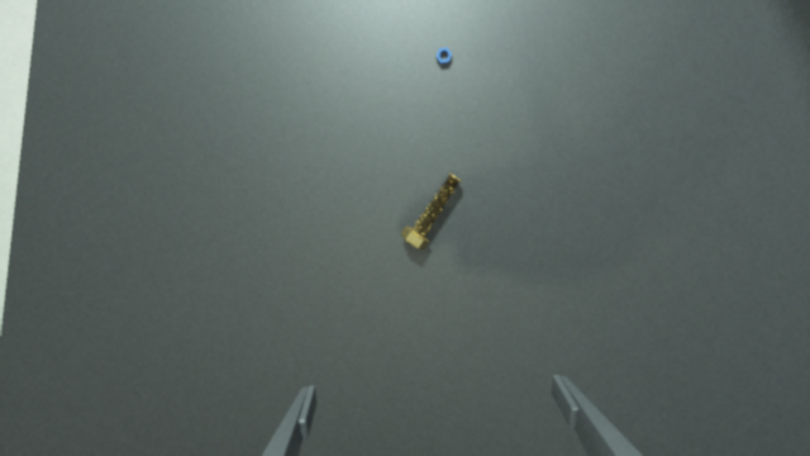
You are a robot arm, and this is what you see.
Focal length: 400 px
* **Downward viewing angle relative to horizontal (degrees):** 81°
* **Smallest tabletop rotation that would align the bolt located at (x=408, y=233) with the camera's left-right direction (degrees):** 57°
